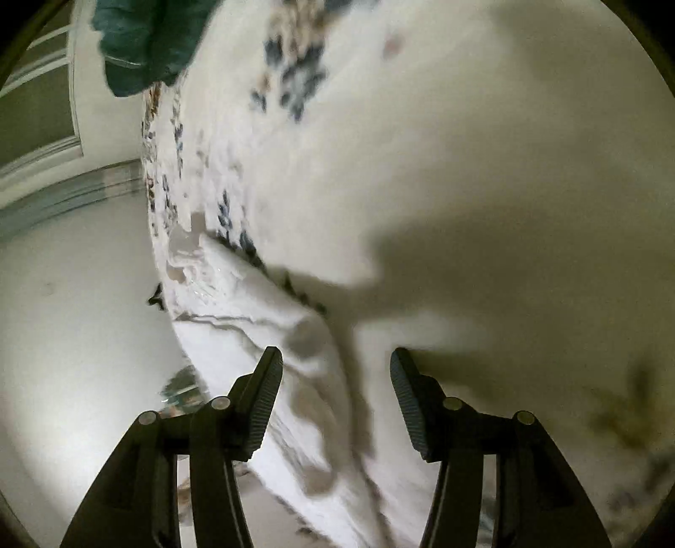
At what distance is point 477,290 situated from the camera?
0.100m

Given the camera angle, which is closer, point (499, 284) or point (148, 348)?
point (499, 284)

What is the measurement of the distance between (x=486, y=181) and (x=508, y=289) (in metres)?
0.045

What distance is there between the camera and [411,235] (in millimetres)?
117

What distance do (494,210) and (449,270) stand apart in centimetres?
3.4

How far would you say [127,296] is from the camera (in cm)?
164.0

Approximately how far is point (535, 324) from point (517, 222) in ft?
0.139

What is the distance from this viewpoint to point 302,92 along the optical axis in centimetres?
13.2

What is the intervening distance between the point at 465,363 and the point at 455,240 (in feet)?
0.196

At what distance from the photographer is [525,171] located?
2.87 inches

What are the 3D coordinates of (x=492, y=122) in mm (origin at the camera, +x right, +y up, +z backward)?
(63, 65, -74)

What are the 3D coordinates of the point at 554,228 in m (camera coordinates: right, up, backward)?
(0.082, 0.021, -0.070)

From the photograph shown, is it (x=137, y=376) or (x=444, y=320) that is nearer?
(x=444, y=320)

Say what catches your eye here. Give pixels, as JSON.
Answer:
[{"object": "teal cloth", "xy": [147, 42]}, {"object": "sweater", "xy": [260, 320]}]

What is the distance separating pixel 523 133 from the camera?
0.067 m

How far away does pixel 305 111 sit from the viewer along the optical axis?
138 millimetres

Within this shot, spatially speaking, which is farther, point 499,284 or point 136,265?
point 136,265

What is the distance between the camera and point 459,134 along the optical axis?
0.086 m
